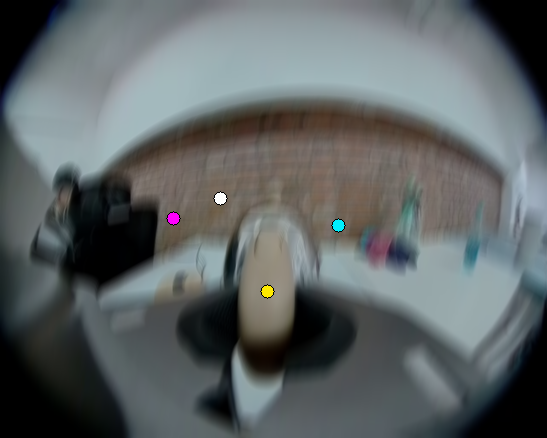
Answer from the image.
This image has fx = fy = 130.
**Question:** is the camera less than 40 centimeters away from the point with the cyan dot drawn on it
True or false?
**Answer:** false

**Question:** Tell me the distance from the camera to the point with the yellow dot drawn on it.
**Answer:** That's 5.6 centimeters.

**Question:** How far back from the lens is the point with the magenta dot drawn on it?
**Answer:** It's 74.4 centimeters away.

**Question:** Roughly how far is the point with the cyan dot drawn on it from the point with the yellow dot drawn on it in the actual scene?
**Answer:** Roughly 62.3 centimeters in a straight line.

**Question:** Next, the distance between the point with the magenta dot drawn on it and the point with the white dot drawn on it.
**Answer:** I'd say 41.0 centimeters.

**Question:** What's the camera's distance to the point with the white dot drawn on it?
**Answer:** Roughly 66.5 centimeters.

